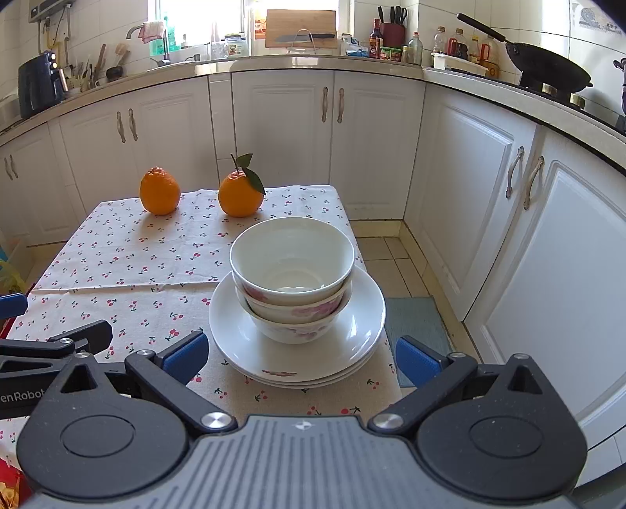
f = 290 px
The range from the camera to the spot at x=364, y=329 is 11.3 inches.
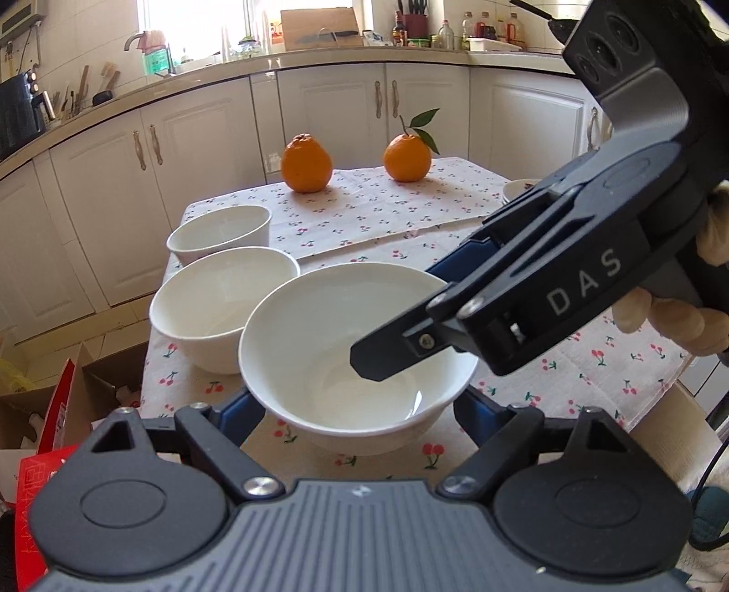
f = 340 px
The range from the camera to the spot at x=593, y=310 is 2.5 inches.
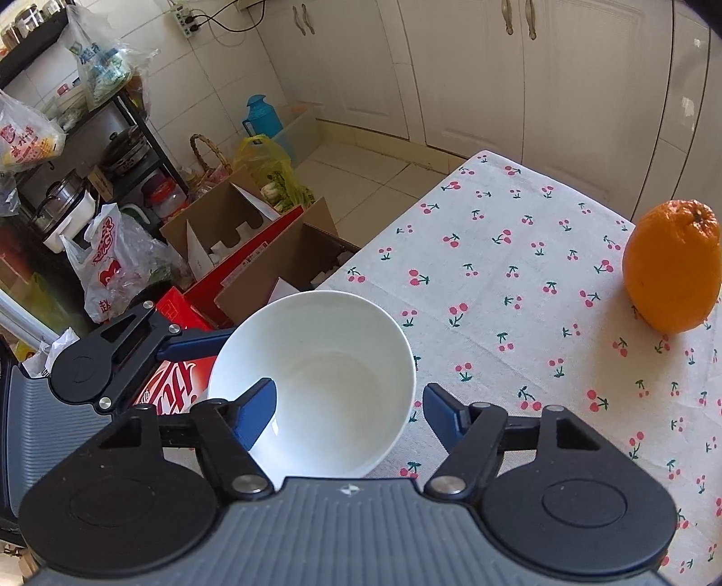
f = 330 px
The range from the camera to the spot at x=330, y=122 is 53.7 inches.
